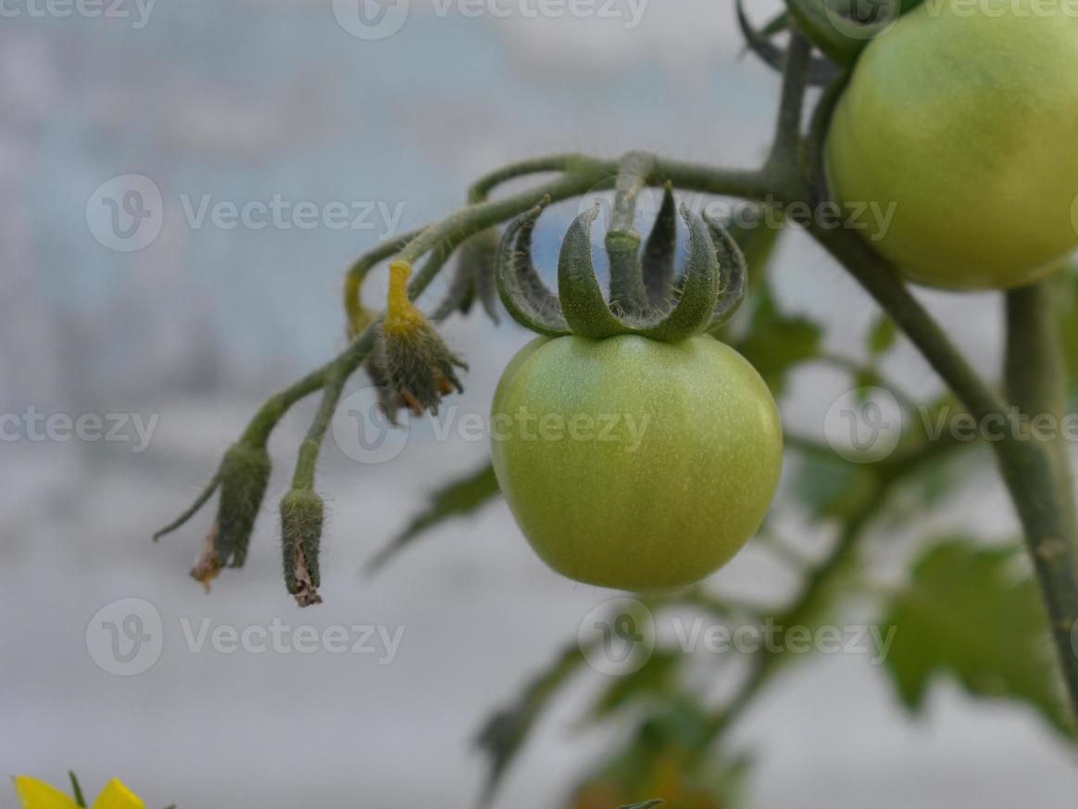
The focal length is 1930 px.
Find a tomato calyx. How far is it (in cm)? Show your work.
Position in the image: (631, 278)
Endpoints: (497, 281), (745, 275)
Apparent size = √((745 − 497)² + (281 − 275)²) = 248 px
True size ≈ 3.5 cm
Distance from the camera = focal length × true size ÷ apparent size = 1930 × 3.5 ÷ 248 = 27.2 cm
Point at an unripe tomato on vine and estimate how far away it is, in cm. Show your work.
Position in the image: (633, 410)
Endpoints: (593, 211), (652, 589)
Apparent size = √((652 − 593)² + (589 − 211)²) = 383 px
True size ≈ 5.2 cm
Distance from the camera = focal length × true size ÷ apparent size = 1930 × 5.2 ÷ 383 = 26.2 cm
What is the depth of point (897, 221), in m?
0.29
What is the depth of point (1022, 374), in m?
0.33
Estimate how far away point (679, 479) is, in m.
0.26
